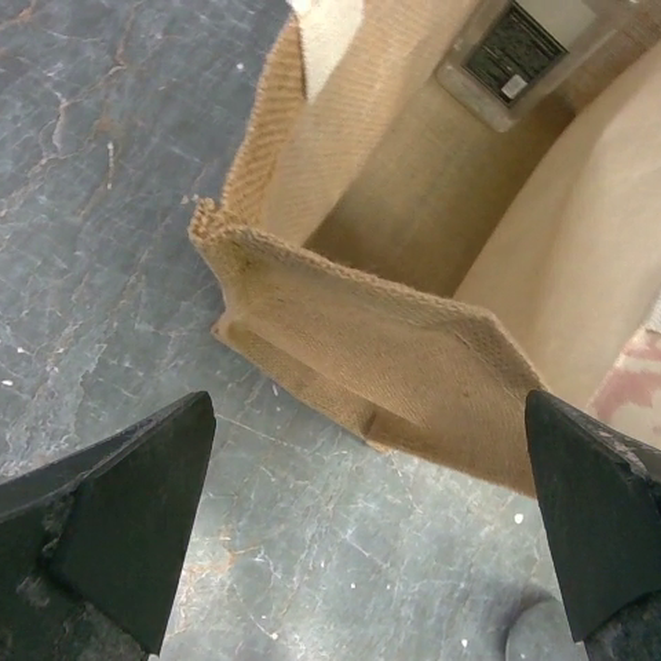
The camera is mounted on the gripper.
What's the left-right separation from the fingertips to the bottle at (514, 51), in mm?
right by 98
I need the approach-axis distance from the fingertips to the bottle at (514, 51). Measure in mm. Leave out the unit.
288
